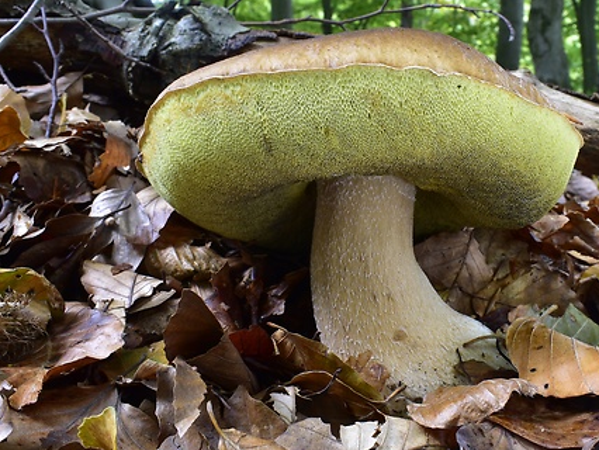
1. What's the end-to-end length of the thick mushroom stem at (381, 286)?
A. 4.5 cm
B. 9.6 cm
B
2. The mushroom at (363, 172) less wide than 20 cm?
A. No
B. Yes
B
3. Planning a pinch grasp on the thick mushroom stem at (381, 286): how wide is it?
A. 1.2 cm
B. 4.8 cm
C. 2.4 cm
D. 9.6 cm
B
